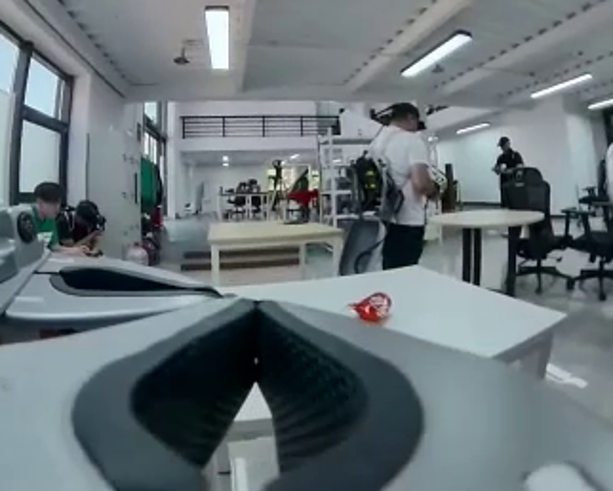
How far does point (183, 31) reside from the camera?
234.8 cm

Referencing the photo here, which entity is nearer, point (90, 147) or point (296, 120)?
point (90, 147)

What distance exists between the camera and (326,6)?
2.24 meters

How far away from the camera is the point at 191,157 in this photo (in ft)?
15.11

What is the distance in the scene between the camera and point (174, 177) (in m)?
4.57

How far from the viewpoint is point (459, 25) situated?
2.62m

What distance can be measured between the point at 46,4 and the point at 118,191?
7.014 feet

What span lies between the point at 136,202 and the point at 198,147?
1.51 m

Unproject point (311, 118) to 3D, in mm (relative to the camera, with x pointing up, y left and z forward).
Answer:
(2169, -128, 4652)

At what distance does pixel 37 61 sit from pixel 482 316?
390.0cm

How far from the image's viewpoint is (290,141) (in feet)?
15.25

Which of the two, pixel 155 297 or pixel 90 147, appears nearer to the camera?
pixel 155 297

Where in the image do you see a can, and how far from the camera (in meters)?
[370, 309], 0.682 meters

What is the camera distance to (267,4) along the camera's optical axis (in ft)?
6.92

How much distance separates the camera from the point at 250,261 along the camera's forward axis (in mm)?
4133

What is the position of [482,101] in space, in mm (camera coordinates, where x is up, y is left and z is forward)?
(2253, -3135, 4226)

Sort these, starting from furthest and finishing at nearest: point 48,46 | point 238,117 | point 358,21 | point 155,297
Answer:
point 238,117, point 358,21, point 48,46, point 155,297

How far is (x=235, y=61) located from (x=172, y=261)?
9.680 ft
